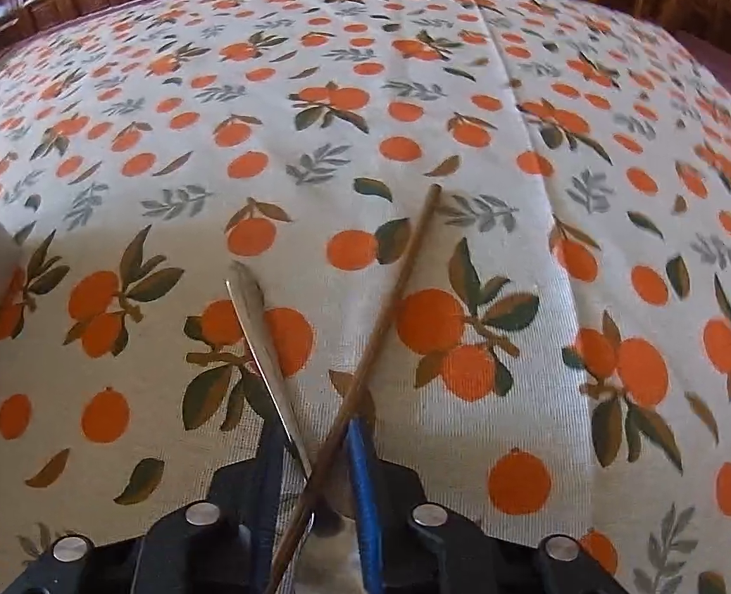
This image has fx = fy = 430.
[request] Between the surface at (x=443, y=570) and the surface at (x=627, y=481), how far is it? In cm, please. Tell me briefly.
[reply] My estimate is 9.5 cm.
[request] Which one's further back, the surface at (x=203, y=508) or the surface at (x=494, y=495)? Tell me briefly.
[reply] The surface at (x=494, y=495) is further away.
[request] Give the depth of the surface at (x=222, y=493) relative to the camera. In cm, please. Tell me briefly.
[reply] Looks like 8.0 cm.
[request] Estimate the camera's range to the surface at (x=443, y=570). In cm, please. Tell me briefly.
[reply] About 6.0 cm from the camera.
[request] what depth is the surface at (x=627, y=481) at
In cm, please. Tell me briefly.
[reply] About 11.6 cm from the camera.
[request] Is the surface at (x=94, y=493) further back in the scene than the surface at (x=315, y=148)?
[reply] No
